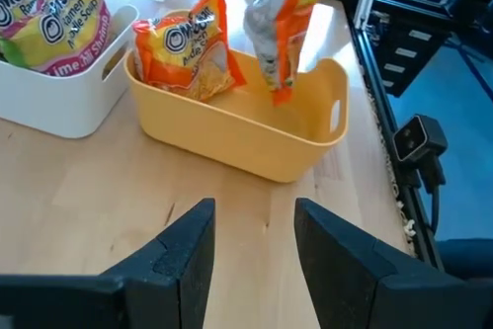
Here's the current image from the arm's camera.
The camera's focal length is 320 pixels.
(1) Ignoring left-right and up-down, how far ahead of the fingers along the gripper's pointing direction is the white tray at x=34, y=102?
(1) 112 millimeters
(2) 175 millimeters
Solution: (2) 175 millimeters
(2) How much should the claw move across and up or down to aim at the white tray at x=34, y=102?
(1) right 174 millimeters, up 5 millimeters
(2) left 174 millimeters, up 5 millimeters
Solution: (2) left 174 millimeters, up 5 millimeters
